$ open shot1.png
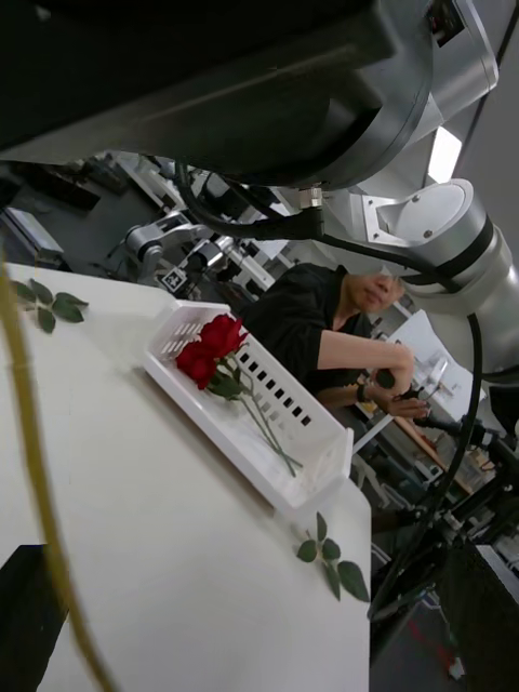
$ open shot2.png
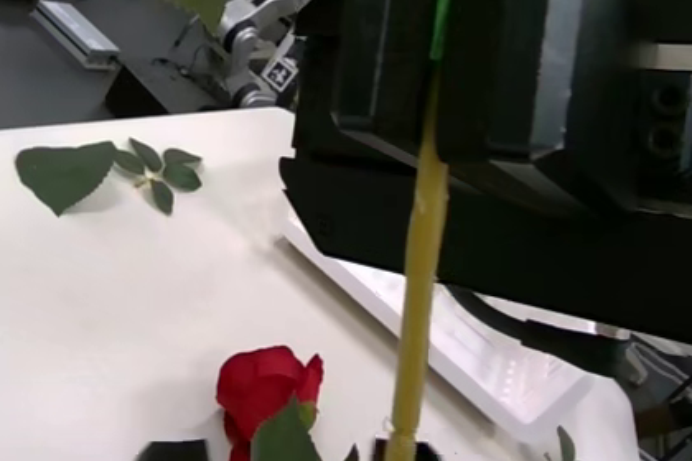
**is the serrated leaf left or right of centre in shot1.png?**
Right.

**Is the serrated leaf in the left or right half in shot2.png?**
Left.

